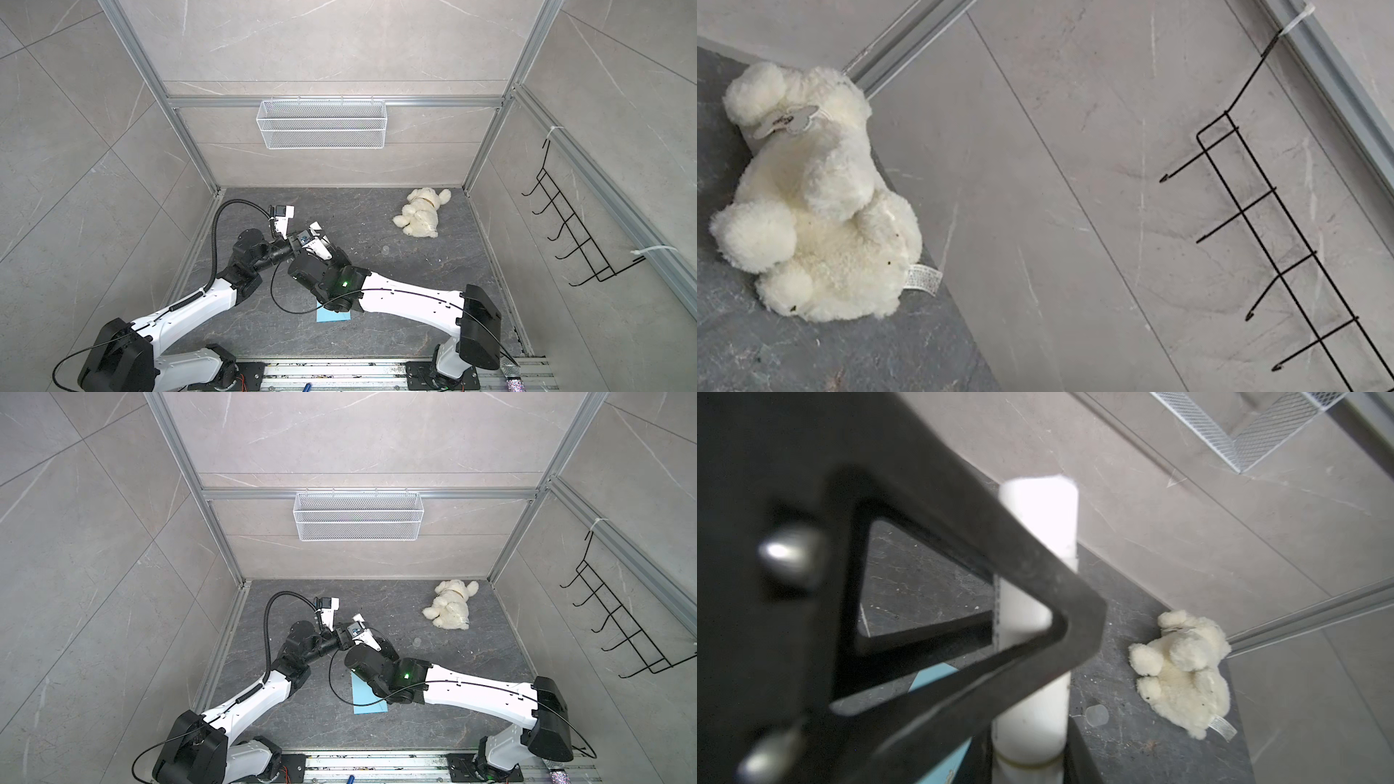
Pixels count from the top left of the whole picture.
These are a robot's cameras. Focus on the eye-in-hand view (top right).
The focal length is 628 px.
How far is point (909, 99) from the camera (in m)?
0.840
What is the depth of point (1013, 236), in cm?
79.6
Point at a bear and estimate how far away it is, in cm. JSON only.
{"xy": [810, 201], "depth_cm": 44.4}
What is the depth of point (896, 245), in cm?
49.2
